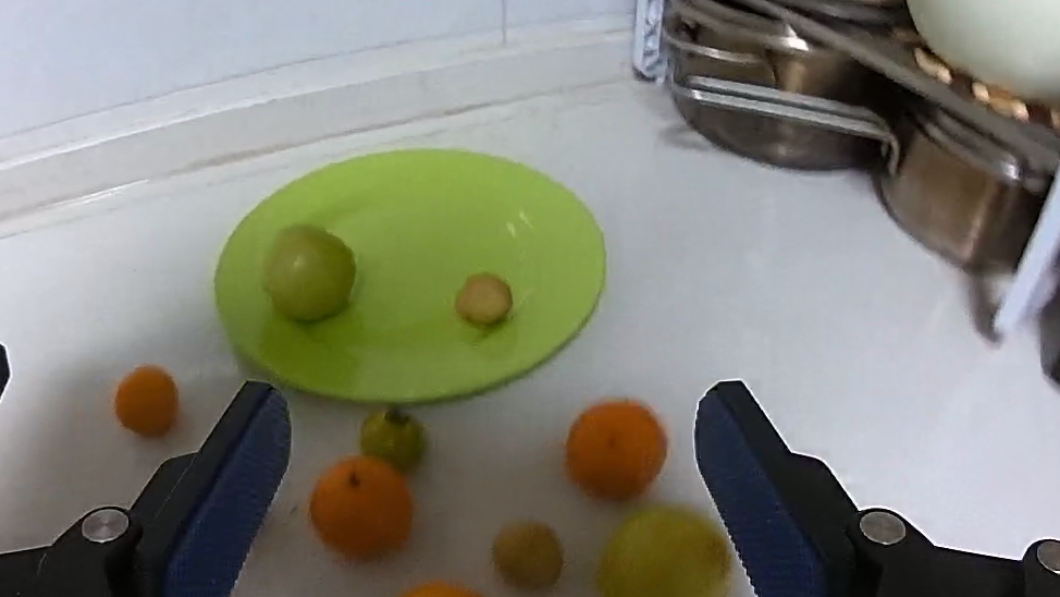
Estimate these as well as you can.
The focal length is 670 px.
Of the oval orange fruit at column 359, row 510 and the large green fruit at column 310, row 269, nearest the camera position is the oval orange fruit.
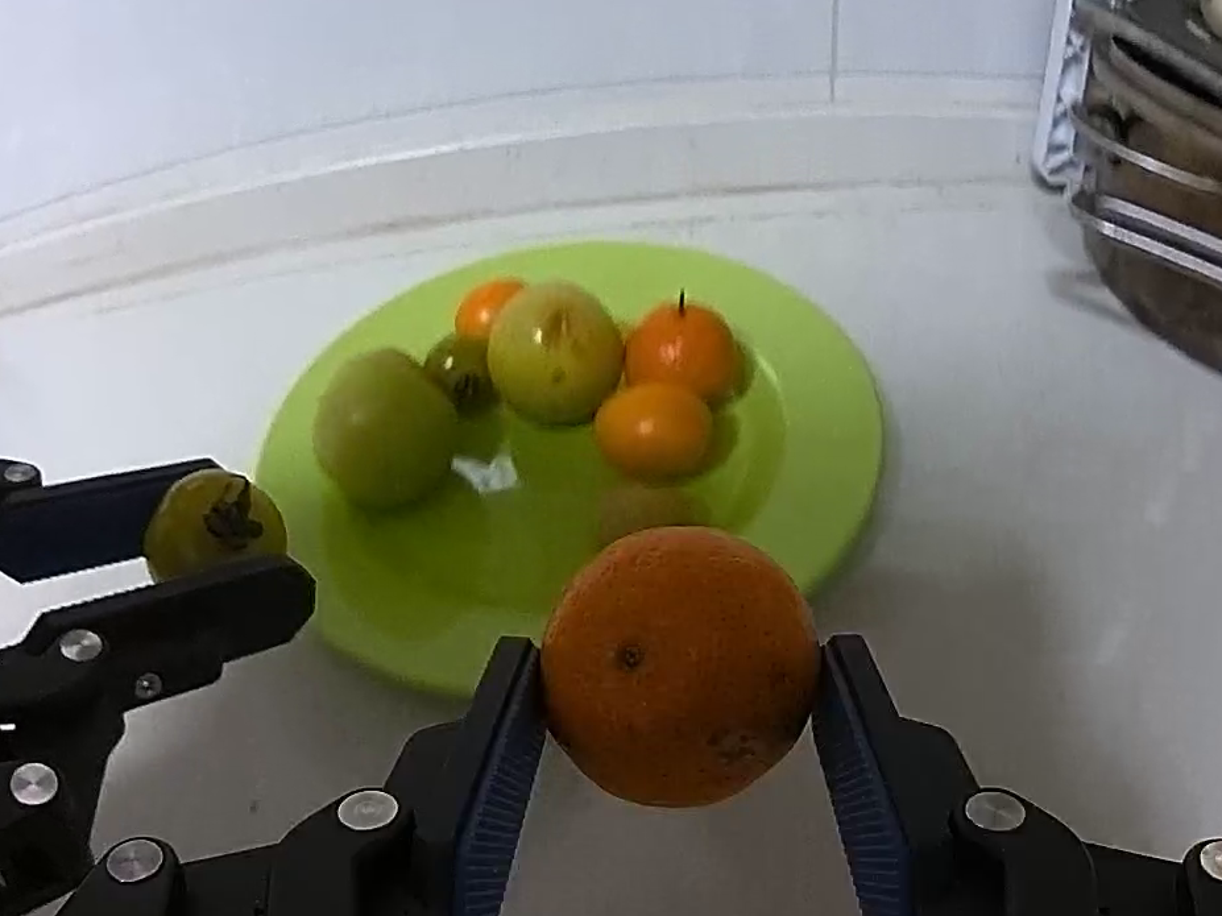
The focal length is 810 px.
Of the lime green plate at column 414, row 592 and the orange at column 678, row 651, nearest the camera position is the orange.
